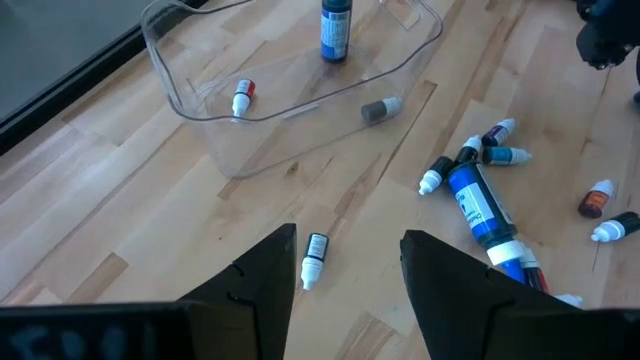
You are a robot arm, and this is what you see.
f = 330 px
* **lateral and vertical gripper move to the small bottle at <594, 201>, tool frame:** 251 millimeters to the right, 66 millimeters down.
